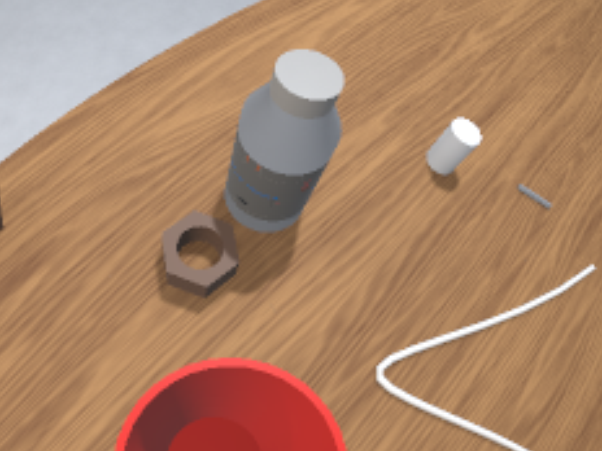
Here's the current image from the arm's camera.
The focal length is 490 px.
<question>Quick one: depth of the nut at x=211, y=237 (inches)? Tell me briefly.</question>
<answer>The camera is 10.5 inches from the nut at x=211, y=237.</answer>
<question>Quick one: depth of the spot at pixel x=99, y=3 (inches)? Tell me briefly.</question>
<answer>The camera is 47.8 inches from the spot at pixel x=99, y=3.</answer>
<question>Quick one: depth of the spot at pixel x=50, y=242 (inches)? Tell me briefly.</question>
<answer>The camera is 10.0 inches from the spot at pixel x=50, y=242.</answer>
